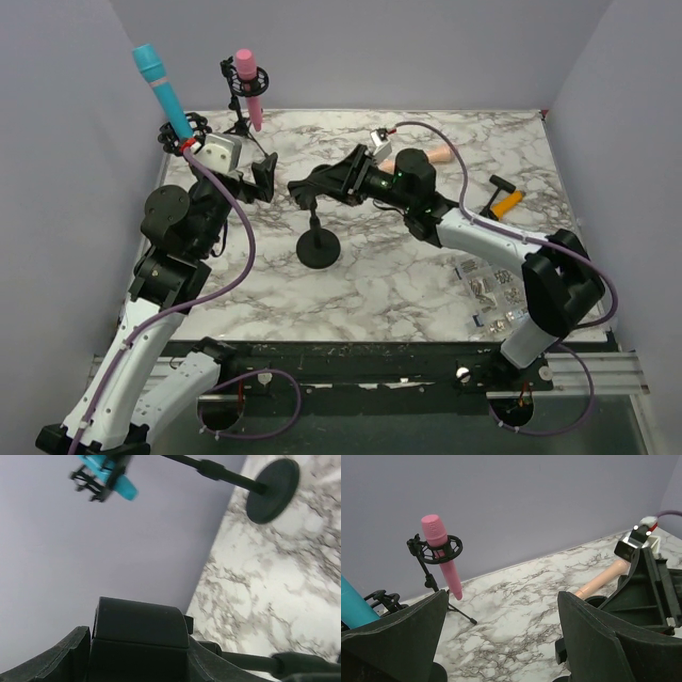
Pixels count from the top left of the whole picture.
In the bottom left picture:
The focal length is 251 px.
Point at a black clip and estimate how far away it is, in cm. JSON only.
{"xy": [137, 649], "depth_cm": 9.9}
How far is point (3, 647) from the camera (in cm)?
66.9
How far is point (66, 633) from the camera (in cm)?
68.4
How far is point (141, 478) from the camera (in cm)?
56.2
